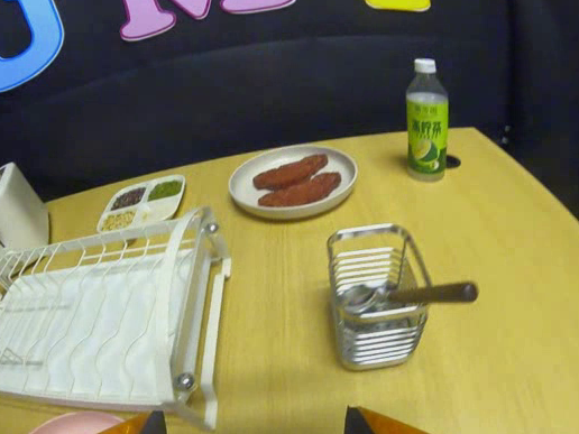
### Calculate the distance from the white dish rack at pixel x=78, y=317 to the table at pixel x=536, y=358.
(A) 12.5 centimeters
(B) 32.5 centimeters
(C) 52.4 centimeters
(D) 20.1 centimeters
(C) 52.4 centimeters

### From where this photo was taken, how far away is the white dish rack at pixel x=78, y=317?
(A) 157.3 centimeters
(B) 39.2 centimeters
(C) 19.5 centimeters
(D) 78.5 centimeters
(B) 39.2 centimeters

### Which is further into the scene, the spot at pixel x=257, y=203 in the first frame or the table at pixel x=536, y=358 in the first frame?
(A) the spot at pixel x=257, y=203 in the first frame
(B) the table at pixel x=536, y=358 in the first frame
(A) the spot at pixel x=257, y=203 in the first frame

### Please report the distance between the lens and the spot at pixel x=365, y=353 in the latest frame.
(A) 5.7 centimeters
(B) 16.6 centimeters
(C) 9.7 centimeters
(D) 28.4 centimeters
(D) 28.4 centimeters

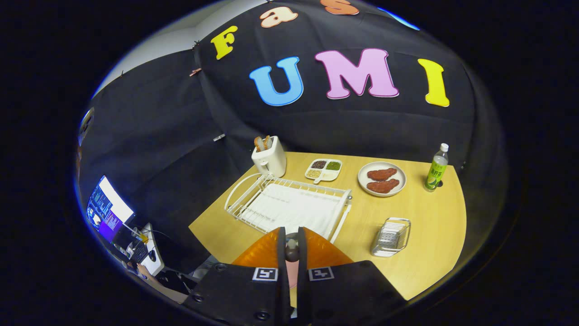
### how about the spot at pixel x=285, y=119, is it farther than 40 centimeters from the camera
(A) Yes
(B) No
(A) Yes

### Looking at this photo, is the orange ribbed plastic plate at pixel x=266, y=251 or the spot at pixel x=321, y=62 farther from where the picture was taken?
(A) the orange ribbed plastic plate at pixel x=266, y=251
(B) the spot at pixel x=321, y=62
(B) the spot at pixel x=321, y=62

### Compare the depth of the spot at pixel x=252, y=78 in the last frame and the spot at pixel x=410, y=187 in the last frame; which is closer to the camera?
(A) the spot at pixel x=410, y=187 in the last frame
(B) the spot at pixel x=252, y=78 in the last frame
(A) the spot at pixel x=410, y=187 in the last frame

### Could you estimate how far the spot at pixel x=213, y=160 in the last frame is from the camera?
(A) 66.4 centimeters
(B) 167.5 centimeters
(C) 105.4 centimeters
(C) 105.4 centimeters

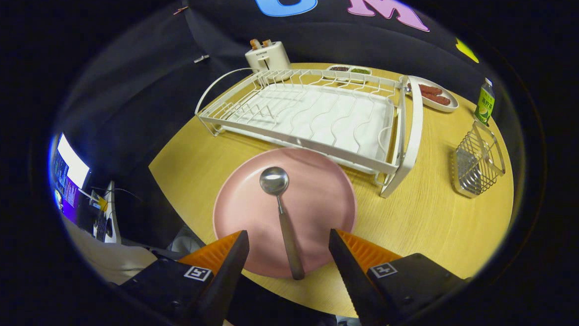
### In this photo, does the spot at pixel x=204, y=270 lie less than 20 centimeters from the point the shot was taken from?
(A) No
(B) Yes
(B) Yes

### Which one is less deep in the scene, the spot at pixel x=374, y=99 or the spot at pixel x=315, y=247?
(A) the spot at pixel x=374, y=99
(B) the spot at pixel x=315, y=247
(B) the spot at pixel x=315, y=247

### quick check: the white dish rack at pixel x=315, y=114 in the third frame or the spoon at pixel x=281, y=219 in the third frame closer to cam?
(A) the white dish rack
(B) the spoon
(B) the spoon

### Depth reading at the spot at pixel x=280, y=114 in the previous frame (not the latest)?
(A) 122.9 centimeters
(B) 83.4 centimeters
(B) 83.4 centimeters

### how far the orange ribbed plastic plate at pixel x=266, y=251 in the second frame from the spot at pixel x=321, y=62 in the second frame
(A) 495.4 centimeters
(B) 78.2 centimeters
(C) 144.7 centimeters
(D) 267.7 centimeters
(B) 78.2 centimeters

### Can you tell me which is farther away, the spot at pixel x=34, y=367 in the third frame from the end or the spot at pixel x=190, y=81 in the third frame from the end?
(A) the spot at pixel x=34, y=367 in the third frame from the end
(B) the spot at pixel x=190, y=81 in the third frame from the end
(B) the spot at pixel x=190, y=81 in the third frame from the end

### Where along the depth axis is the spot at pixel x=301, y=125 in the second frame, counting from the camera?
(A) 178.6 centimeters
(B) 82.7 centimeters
(B) 82.7 centimeters

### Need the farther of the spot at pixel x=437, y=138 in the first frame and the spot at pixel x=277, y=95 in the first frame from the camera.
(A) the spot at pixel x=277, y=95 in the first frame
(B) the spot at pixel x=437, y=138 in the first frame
(A) the spot at pixel x=277, y=95 in the first frame

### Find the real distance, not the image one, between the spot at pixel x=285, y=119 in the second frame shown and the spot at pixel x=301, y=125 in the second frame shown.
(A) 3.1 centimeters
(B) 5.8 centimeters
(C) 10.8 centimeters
(C) 10.8 centimeters

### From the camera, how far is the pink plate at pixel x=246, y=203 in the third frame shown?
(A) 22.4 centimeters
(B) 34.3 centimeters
(A) 22.4 centimeters

